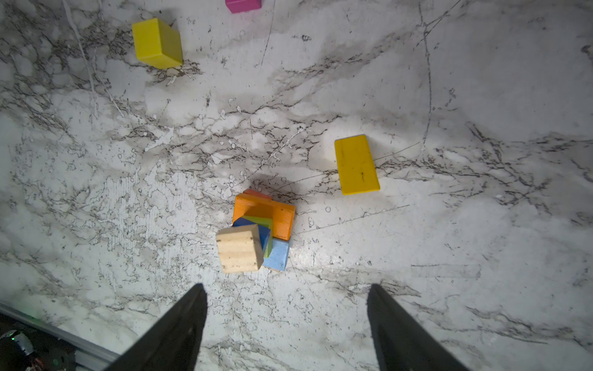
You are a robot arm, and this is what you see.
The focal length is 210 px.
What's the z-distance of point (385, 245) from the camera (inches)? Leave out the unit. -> 8.0
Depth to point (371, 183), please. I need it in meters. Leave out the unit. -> 0.163
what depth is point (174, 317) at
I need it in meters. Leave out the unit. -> 0.072
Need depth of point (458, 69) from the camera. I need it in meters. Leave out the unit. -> 0.171
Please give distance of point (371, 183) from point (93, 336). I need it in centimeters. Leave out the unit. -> 45.2
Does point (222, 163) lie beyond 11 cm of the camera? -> Yes
